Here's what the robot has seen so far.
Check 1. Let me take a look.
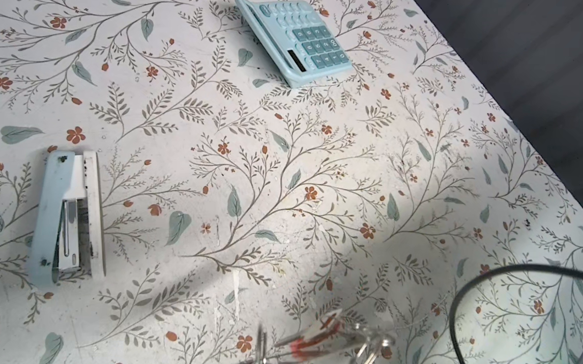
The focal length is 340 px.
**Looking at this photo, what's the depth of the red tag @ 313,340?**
31.8 centimeters

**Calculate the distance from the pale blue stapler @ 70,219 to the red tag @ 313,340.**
23.2 centimeters

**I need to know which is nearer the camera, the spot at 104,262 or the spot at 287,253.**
the spot at 104,262

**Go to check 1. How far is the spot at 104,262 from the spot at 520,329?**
45.6 centimeters

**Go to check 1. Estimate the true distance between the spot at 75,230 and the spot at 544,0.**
69.1 centimeters

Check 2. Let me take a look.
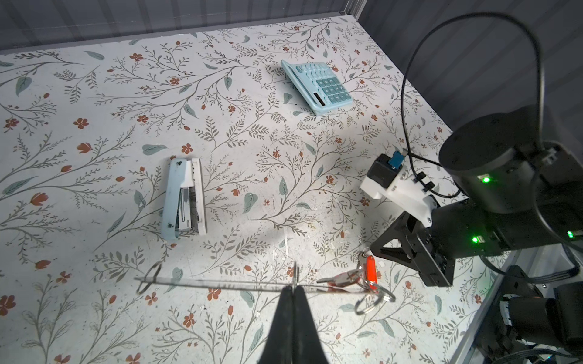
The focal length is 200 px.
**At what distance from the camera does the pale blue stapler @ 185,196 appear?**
26.8 centimeters

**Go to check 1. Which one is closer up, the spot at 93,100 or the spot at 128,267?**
the spot at 128,267

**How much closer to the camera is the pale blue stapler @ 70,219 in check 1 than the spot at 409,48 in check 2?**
34.4 centimeters

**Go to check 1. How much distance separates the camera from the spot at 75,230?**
24.8 centimeters

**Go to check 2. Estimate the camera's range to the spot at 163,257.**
25.8 centimeters

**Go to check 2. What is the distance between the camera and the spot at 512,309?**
34.6 centimeters

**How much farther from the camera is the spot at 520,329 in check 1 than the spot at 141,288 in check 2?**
18.5 centimeters

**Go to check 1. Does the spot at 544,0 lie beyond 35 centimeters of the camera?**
yes

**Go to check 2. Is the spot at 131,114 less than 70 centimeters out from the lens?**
yes

